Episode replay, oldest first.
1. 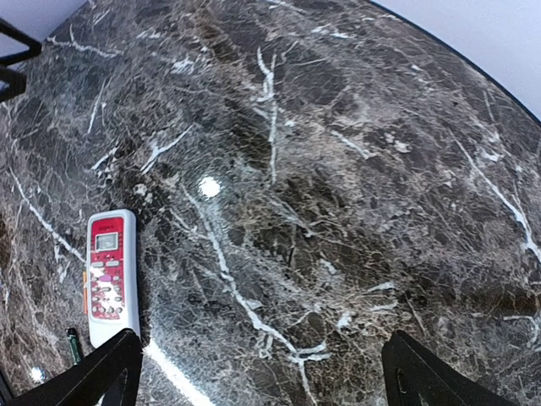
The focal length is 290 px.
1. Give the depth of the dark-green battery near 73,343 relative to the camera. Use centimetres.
~23.1 cm
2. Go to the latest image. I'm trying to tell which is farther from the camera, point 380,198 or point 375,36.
Point 375,36
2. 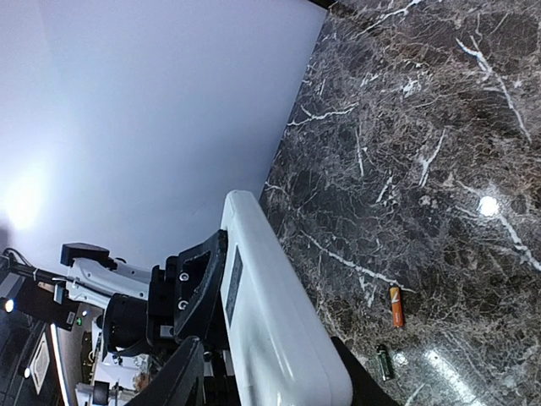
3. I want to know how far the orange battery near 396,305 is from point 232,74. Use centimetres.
~63.4 cm
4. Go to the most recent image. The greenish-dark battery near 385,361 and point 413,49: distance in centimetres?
~40.1 cm
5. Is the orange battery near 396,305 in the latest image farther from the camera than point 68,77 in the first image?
Nope
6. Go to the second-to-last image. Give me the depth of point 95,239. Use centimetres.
~24.7 cm
